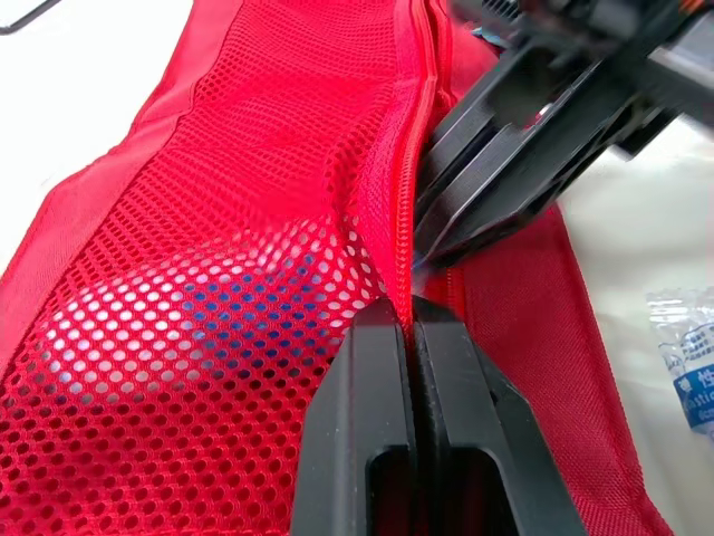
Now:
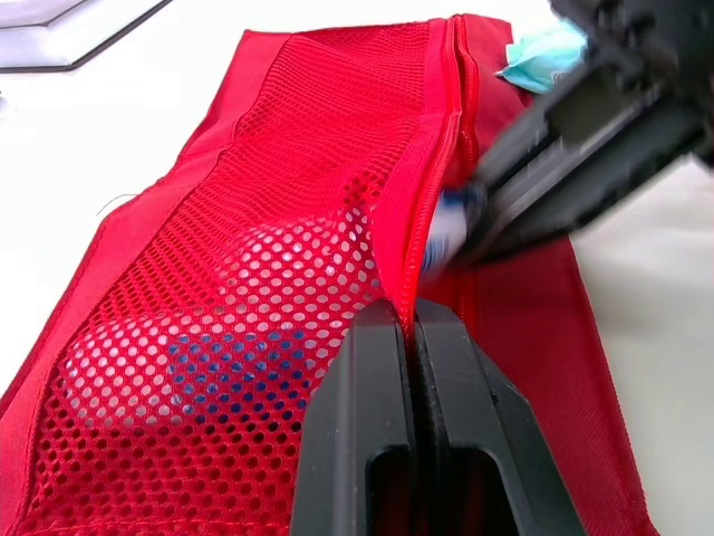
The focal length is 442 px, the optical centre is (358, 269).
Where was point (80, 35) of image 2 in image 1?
out of view
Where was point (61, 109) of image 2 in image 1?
out of view
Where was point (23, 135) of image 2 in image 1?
out of view
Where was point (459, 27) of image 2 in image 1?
out of view
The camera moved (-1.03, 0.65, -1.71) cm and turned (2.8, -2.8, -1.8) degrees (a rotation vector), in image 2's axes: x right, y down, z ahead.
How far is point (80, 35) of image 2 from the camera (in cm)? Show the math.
Match in image 1: out of view, so can't triangulate
Estimated depth ≈ 36.2 cm
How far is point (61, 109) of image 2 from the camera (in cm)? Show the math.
Match in image 1: out of view, so can't triangulate
Estimated depth ≈ 31.4 cm
